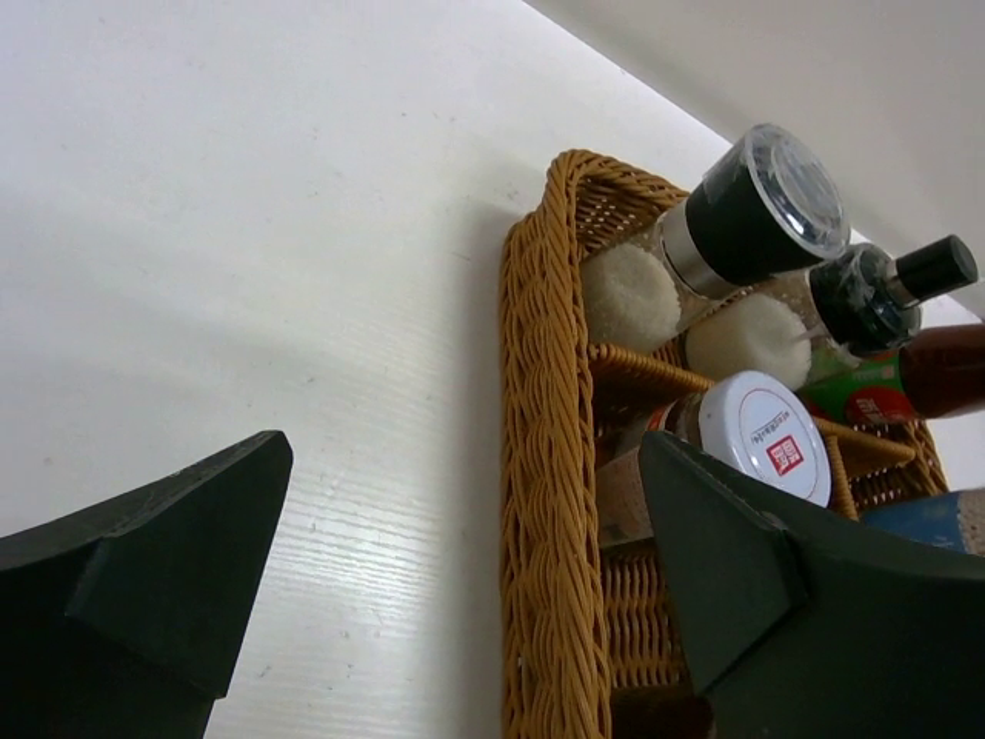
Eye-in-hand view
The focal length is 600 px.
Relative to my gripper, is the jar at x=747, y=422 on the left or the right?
To grasp the jar at x=747, y=422, the jaws have to slide right.
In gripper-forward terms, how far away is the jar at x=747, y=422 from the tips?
To be level with the jar at x=747, y=422, the gripper must still advance 45mm.
